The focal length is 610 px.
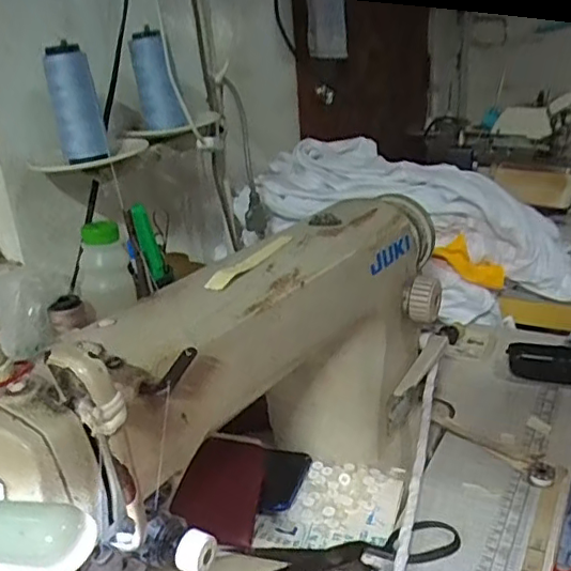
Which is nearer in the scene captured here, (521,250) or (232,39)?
(521,250)

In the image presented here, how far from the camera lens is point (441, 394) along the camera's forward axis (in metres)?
0.654

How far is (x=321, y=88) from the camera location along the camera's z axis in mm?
1177

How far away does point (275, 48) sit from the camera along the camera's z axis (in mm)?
967

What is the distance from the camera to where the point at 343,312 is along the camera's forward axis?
1.516 feet

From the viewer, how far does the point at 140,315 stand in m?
0.337

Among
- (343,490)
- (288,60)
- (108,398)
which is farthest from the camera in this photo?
(288,60)

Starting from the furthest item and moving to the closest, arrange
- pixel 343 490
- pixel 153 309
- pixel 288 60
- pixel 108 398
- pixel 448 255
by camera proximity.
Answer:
1. pixel 288 60
2. pixel 448 255
3. pixel 343 490
4. pixel 153 309
5. pixel 108 398

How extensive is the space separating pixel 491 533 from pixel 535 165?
1.258 meters

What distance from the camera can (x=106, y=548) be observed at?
27.5cm

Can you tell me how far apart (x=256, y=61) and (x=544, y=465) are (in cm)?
75.8

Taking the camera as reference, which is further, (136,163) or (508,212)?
(508,212)

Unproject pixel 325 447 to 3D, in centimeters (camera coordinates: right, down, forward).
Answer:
(3.6, 14.4, 54.4)

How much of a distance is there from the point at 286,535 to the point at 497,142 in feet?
4.137

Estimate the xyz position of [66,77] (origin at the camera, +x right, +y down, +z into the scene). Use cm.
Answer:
(-21.5, -20.5, 60.1)

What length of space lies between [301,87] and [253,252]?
0.866 meters

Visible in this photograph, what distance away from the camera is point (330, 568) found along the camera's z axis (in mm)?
433

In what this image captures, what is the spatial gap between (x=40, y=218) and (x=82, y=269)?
0.072 meters

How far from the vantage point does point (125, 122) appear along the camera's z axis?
77.6 cm

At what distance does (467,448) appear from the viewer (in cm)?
56.4

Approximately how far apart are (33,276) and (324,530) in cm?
41.3

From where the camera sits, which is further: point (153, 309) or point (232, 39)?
point (232, 39)

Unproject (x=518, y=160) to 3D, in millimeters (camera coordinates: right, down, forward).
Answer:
(562, -301, 1478)
